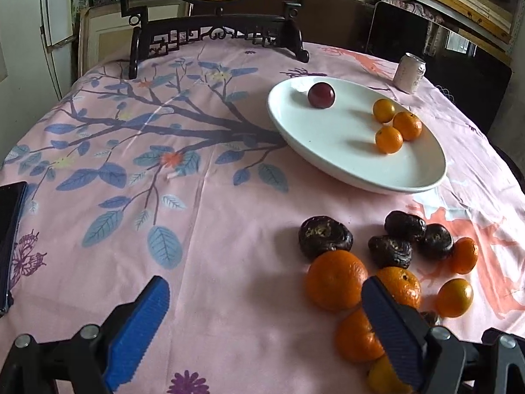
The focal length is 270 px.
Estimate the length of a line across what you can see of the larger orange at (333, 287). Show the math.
Physical size ≈ 4.4 cm
Edges: (326, 310), (345, 250)
Size in pixels = √((345 − 326)² + (310 − 250)²) = 63 px
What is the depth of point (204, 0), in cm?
41.1
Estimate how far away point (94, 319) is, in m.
0.153
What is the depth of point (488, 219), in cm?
26.8
